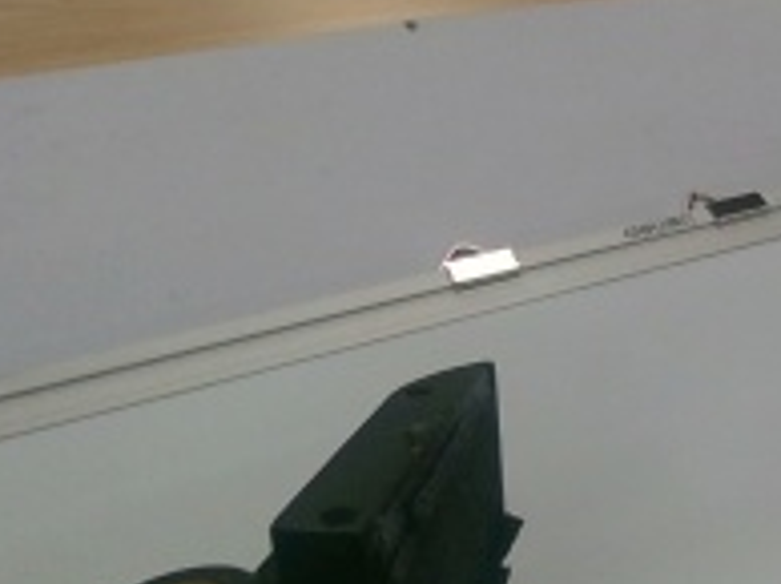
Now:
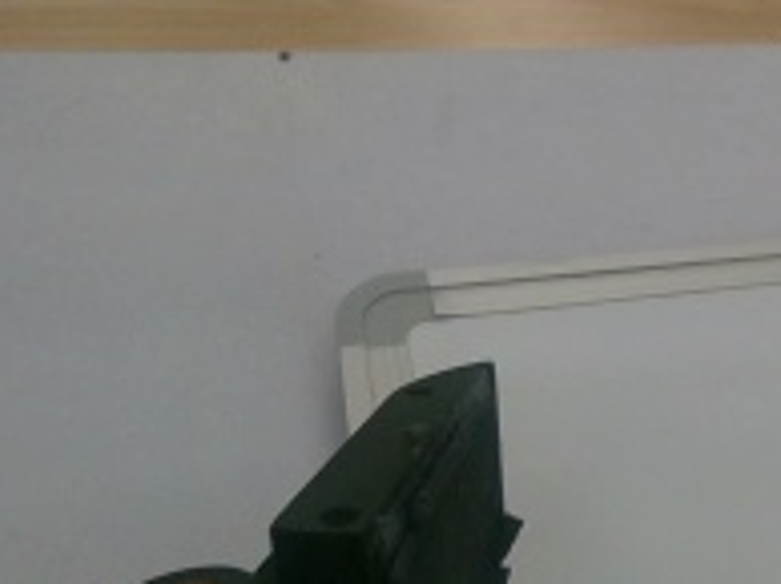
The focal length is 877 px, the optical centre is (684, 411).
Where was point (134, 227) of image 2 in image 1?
out of view
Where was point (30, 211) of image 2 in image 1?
out of view
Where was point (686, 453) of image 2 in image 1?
out of view
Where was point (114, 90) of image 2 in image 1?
out of view
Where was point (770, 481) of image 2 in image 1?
out of view
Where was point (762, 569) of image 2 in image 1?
out of view
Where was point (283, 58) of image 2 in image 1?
out of view
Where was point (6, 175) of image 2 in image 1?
out of view
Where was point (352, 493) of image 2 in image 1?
on the gripper
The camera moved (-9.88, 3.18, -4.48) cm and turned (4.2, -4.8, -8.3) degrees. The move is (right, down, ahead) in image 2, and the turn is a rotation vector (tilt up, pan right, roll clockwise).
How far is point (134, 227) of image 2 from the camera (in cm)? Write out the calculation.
Match in image 1: out of view, so can't triangulate
Depth by eye ≈ 24.8 cm
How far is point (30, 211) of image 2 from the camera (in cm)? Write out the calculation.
Match in image 1: out of view, so can't triangulate
Depth by eye ≈ 24.5 cm
